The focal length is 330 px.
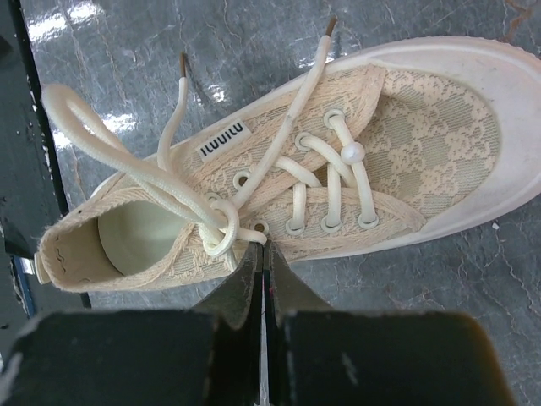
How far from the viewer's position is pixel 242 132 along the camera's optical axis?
0.481ft

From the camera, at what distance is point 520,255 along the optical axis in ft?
0.568

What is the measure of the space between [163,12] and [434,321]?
23.9cm

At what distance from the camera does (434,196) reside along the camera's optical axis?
13.8cm

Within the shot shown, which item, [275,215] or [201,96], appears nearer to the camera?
[275,215]

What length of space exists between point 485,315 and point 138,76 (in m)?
0.261

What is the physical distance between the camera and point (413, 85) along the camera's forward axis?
0.132 m

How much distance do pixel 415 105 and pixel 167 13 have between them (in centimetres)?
16.7

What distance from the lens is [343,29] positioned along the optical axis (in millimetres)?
181

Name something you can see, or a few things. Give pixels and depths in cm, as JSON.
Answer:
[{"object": "half-made knot", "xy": [215, 230], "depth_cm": 14.0}]

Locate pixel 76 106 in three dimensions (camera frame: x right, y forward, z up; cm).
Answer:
(-7.4, 12.6, 3.8)

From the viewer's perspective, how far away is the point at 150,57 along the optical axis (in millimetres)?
219

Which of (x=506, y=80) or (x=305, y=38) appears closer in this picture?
(x=506, y=80)

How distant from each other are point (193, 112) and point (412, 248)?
15.9cm

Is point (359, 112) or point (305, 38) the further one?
point (305, 38)

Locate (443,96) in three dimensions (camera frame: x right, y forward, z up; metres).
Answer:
(0.069, 0.129, 0.042)

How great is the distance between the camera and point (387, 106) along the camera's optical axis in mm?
149

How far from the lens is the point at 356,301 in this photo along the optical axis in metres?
0.204
